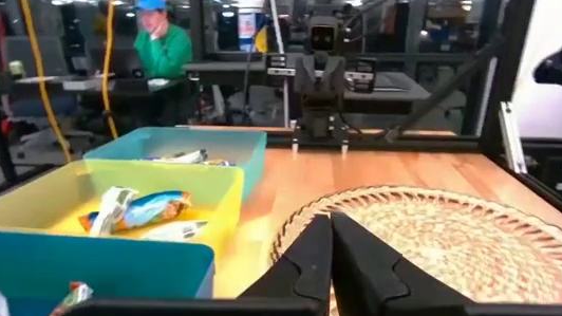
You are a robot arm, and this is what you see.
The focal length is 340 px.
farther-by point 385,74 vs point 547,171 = 0.6 m
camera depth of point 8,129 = 3.2 m
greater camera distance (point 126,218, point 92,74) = point 92,74
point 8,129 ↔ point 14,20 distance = 1.0 m
